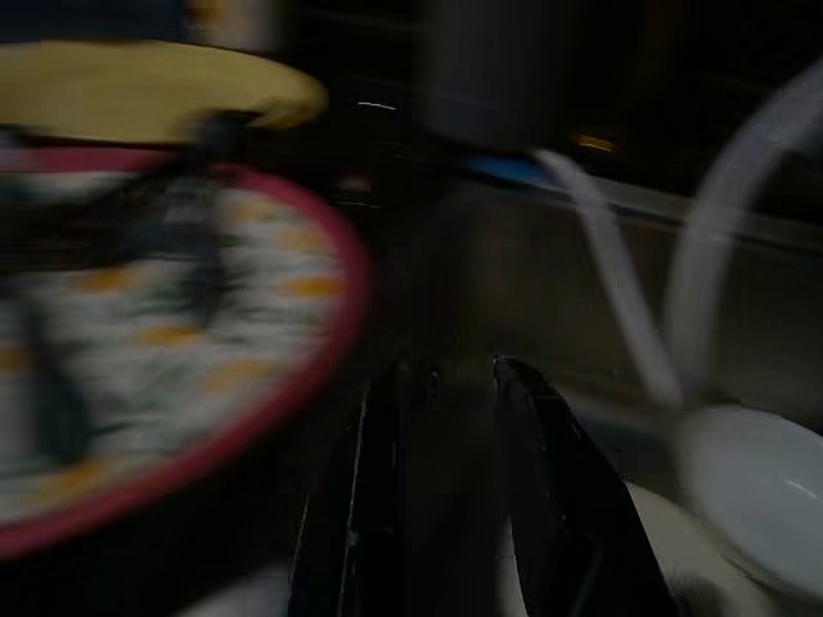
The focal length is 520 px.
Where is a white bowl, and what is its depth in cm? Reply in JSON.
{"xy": [750, 465], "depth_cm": 38.3}
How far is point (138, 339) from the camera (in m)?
0.15
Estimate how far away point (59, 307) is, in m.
0.16
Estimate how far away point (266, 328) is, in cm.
16.3
